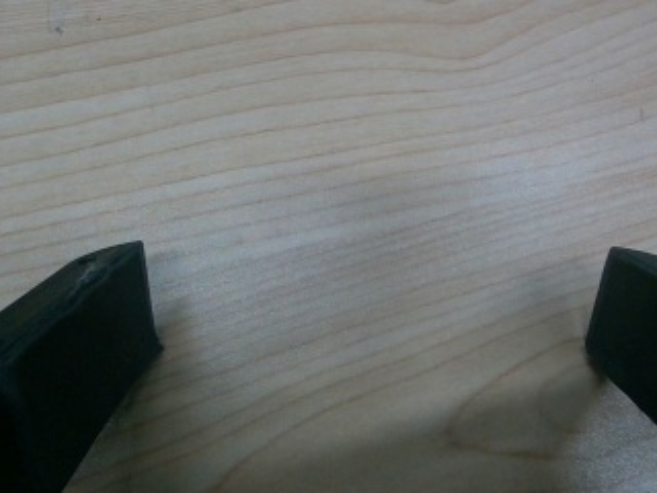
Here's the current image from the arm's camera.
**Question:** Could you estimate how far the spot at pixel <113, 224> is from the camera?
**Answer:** approximately 0.109 m

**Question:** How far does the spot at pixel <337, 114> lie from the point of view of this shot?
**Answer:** approximately 0.122 m

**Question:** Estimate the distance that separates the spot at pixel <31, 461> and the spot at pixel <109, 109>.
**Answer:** approximately 0.096 m

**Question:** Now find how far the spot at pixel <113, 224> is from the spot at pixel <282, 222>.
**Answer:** approximately 0.041 m

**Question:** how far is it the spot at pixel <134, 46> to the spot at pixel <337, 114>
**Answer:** approximately 0.066 m

